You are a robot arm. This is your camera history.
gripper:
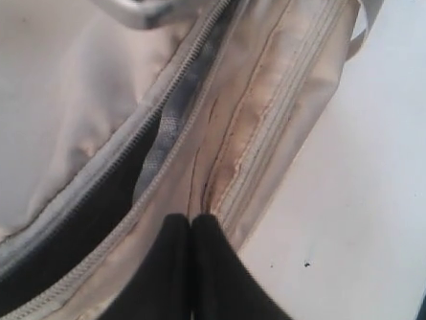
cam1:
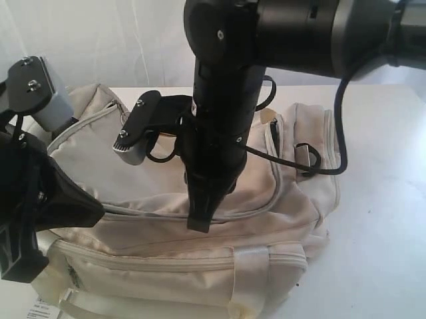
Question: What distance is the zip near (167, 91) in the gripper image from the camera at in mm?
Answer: 174 mm.

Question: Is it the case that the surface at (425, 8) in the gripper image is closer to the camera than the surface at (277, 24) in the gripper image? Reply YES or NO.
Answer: NO.

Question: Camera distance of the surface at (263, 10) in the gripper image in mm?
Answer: 202 mm.

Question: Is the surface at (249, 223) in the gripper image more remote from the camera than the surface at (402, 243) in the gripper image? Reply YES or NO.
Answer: NO.

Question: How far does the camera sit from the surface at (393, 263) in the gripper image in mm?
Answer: 327 mm.

